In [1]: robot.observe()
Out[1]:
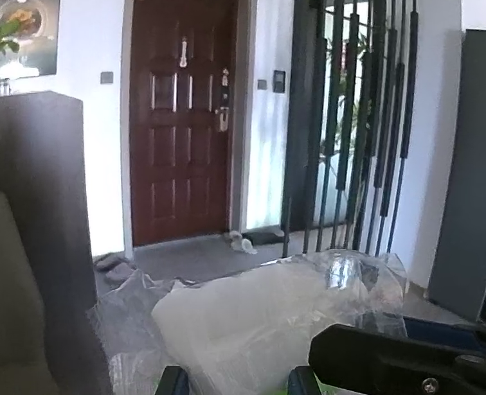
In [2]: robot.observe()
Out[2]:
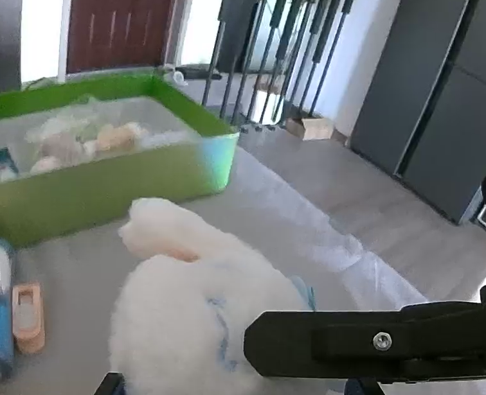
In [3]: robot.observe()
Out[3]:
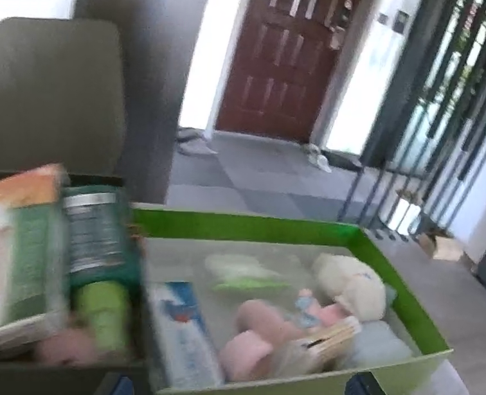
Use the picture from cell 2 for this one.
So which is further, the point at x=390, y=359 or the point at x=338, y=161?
It's the point at x=338, y=161.
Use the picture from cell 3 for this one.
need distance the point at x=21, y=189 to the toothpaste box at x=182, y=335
Somewhere around 0.17 m.
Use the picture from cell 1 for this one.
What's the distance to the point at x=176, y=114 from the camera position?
I'd say 3.03 m.
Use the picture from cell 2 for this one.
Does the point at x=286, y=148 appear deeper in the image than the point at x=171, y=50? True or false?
False
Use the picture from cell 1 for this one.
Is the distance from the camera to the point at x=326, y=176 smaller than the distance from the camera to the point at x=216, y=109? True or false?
True
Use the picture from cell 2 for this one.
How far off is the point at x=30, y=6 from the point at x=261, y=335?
Somewhere around 2.92 m.
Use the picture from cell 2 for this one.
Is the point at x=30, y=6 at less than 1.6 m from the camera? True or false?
False
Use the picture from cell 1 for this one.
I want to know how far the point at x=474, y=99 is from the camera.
It's roughly 1.89 m from the lens.
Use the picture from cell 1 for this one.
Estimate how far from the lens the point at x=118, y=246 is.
I'd estimate 2.81 m.
